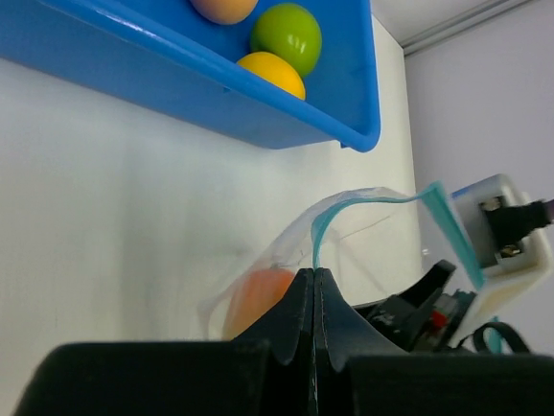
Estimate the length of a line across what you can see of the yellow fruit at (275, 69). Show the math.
True size ≈ 6.2 cm
Edges: (247, 54), (304, 86)
Apparent size = √((304 − 247)² + (86 − 54)²) = 65 px
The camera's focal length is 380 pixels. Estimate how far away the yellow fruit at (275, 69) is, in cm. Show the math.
Distance from the camera = focal length × true size ÷ apparent size = 380 × 6.2 ÷ 65 = 36.2 cm
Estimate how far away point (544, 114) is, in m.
0.691
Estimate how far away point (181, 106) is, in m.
0.318
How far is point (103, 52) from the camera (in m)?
0.231
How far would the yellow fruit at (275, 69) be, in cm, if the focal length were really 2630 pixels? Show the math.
Distance from the camera = focal length × true size ÷ apparent size = 2630 × 6.2 ÷ 65 = 250.9 cm
